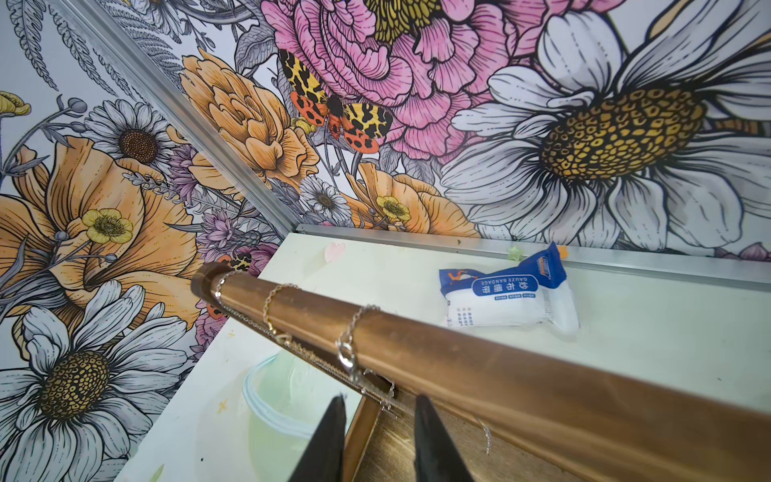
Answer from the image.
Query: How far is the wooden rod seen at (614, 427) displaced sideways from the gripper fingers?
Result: 0.042 m right
